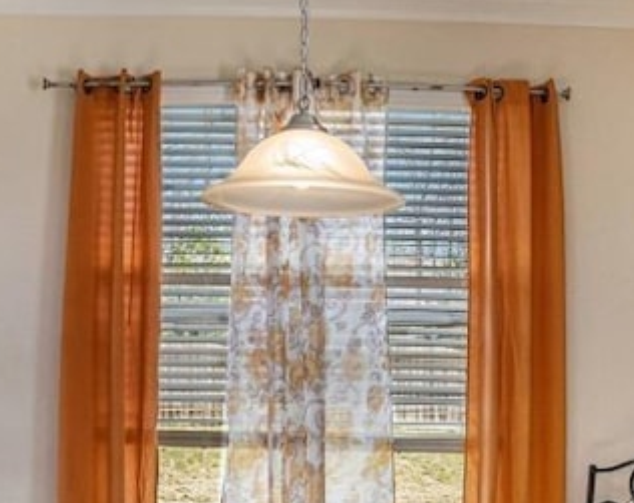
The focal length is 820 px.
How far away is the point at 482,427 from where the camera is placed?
3.23 m

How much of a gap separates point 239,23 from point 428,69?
2.65ft

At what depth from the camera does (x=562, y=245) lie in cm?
335

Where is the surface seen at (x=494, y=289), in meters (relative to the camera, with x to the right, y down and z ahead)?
(0.71, 0.16, 3.30)

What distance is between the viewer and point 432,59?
11.5 feet

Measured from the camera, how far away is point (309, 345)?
10.7ft

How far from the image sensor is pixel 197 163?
3464 mm

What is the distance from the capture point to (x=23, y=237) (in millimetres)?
3388

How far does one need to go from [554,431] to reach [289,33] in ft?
6.45

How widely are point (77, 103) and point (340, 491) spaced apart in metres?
1.90

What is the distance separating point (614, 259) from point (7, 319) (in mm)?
2541

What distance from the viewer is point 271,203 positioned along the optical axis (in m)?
2.15

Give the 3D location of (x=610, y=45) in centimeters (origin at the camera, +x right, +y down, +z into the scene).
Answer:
(123, -86, 355)

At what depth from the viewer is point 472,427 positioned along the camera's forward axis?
10.7ft

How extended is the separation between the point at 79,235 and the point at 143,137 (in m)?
0.47

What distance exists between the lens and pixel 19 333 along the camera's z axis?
11.0 feet

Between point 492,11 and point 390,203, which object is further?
point 492,11

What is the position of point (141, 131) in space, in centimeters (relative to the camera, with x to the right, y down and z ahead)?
(-71, -48, 335)

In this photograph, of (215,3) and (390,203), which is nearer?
(390,203)

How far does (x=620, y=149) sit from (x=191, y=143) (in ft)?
5.90
